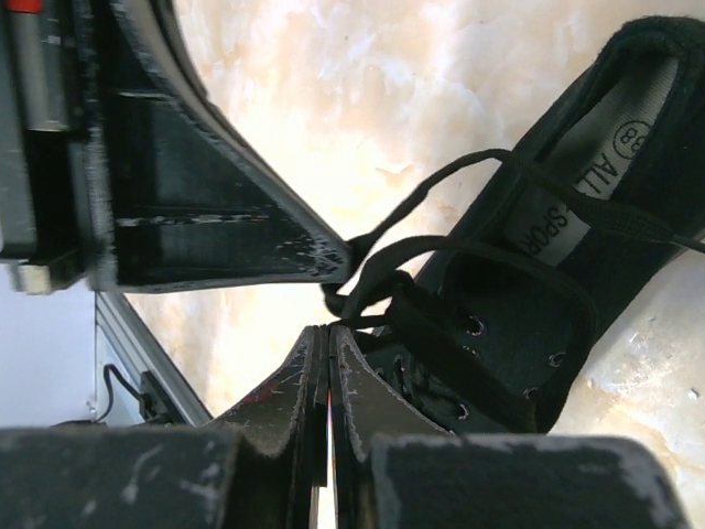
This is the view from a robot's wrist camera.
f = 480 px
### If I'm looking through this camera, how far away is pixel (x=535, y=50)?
About 7.9 inches.

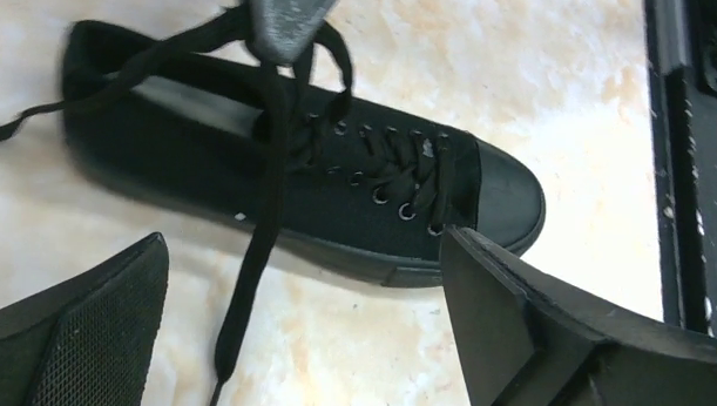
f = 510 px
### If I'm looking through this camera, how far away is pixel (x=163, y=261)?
About 5.0 inches.

